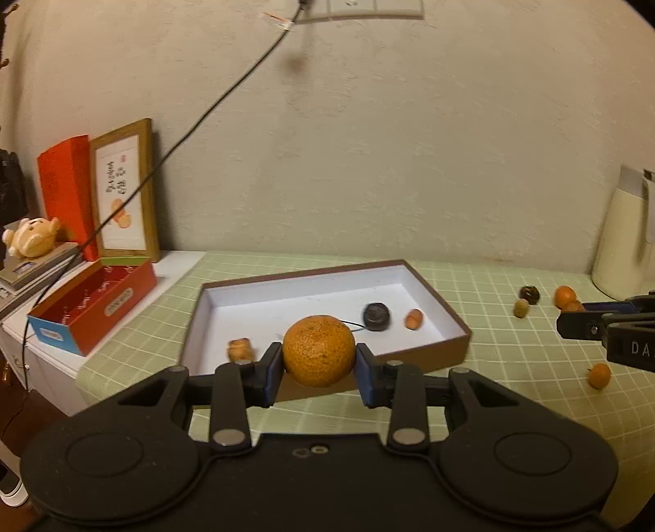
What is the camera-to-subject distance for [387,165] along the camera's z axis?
0.544 metres

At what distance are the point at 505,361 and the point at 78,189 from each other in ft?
3.330

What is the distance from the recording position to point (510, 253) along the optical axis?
0.559 metres

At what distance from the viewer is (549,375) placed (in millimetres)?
291

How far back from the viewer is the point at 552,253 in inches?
20.87

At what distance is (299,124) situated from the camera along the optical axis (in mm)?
541

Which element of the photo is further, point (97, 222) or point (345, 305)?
point (97, 222)

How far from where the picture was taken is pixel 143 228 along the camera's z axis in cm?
63.9

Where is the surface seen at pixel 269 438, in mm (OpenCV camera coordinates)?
(-12, 36, 62)

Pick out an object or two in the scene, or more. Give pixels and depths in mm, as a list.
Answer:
- round orange [319, 350]: 135 mm
- shallow box [426, 355]: 313 mm

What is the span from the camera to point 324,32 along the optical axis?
440 mm

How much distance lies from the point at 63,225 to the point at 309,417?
36.40 inches

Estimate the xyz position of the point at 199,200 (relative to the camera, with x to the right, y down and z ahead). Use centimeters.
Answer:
(-28.9, -18.3, 66.3)

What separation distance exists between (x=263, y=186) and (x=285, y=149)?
3.70 inches

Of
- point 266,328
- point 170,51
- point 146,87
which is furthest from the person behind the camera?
point 146,87

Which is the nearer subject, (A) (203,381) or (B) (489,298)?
(A) (203,381)

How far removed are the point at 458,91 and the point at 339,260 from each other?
41.0 centimetres

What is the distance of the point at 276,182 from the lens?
60.6cm
